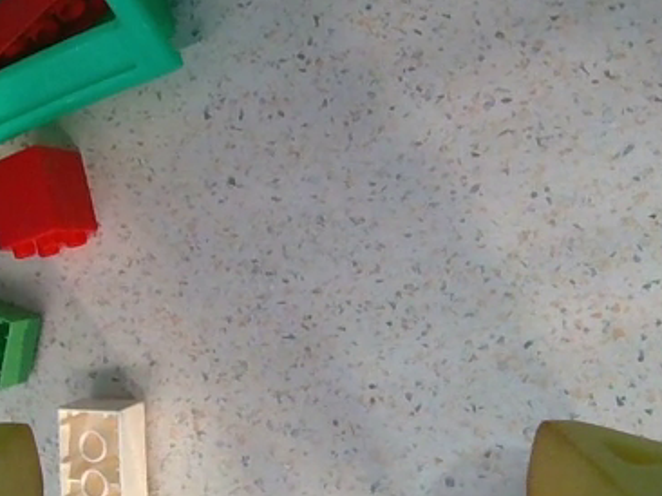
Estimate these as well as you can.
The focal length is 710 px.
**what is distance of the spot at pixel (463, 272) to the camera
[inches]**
11 in

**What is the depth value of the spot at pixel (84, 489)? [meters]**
0.30 m

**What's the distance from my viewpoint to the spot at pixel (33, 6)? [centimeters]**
28 cm

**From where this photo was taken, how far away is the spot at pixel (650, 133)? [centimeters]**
25 cm

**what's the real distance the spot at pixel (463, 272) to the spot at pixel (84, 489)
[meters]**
0.18 m

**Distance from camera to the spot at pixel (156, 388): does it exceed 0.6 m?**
No

